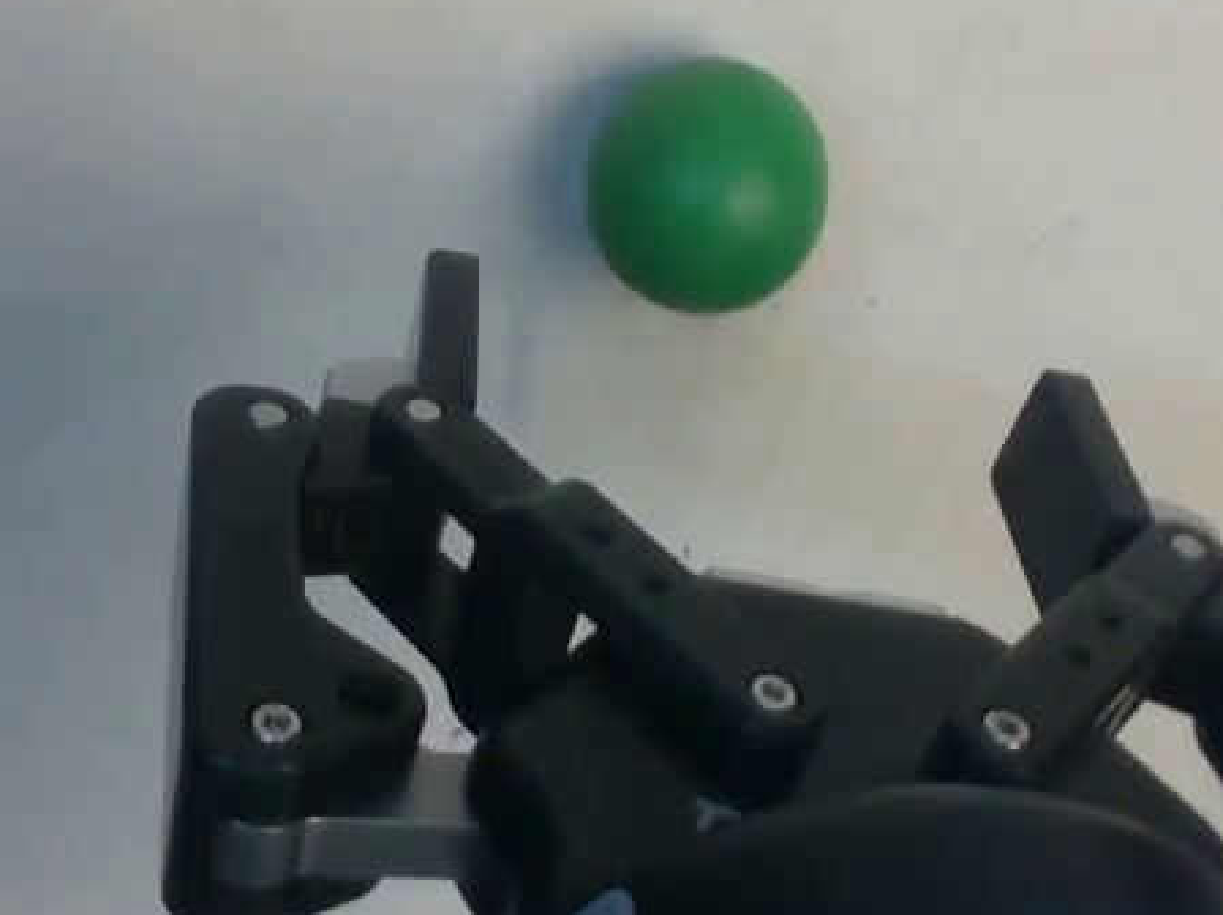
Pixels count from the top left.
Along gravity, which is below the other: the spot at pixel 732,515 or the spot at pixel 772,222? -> It's the spot at pixel 732,515.
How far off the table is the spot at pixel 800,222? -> Its height is 1.5 in.
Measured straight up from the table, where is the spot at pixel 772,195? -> Its height is 1.6 in.
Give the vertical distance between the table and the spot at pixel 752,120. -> Its height is 1.4 in.
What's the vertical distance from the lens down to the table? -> It's 11.8 in up.
